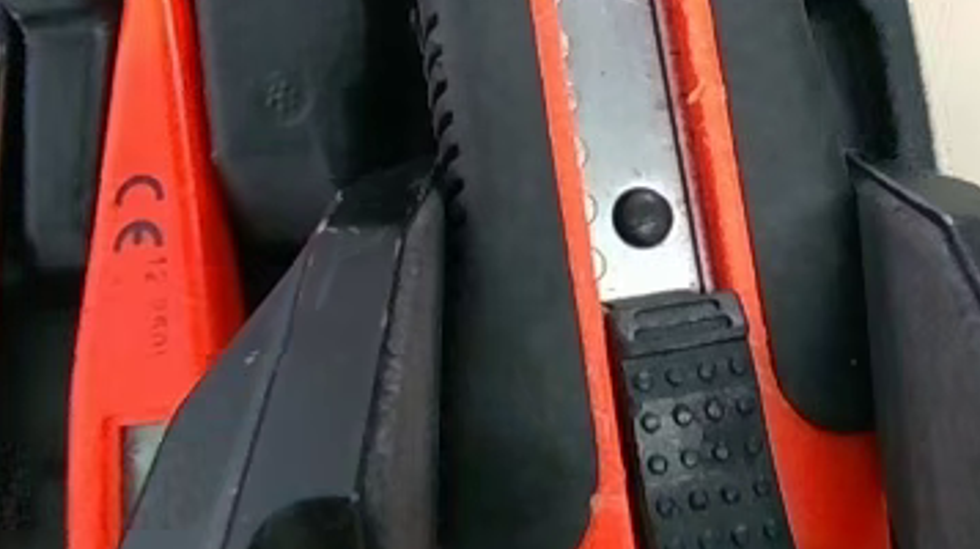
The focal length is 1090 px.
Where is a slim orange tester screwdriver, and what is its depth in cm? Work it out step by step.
Position in the image: (163, 286)
Endpoints: (95, 234), (231, 251)
Size in pixels = √((231 − 95)² + (251 − 234)²) = 137 px
Real size ≈ 1.4 cm
Depth = focal length × real size ÷ size in pixels = 1090 × 1.4 ÷ 137 = 11.1 cm
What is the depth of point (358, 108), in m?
0.108
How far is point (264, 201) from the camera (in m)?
0.110
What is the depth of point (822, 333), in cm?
9.4
